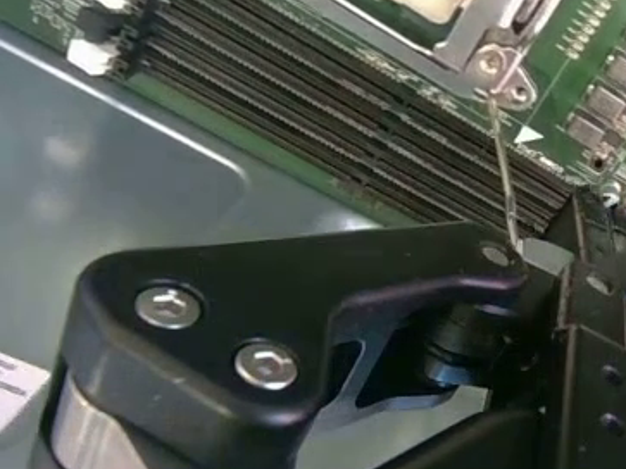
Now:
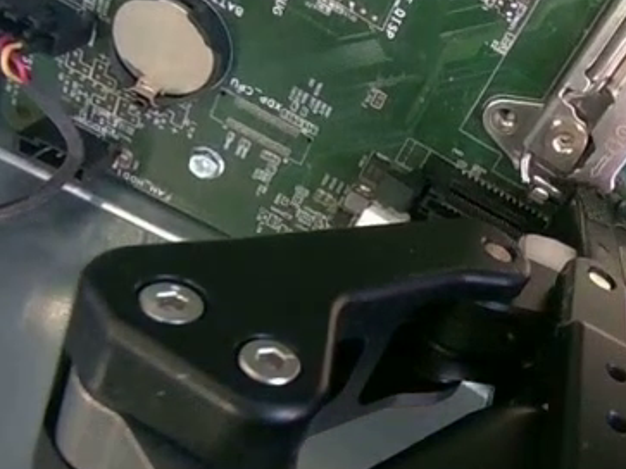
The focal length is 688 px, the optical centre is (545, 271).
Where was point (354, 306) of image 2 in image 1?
on the gripper
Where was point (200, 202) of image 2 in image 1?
out of view
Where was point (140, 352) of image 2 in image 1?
on the gripper
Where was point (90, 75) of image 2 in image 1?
out of view
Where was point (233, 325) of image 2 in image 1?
on the gripper
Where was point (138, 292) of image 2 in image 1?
on the gripper
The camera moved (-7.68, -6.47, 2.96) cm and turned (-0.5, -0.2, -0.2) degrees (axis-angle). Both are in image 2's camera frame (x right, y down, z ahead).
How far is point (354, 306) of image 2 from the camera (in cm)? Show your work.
Match in image 1: it moves with the camera, so can't triangulate
Estimated depth ≈ 8.6 cm
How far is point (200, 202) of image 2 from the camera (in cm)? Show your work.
Match in image 1: out of view, so can't triangulate
Estimated depth ≈ 16.1 cm
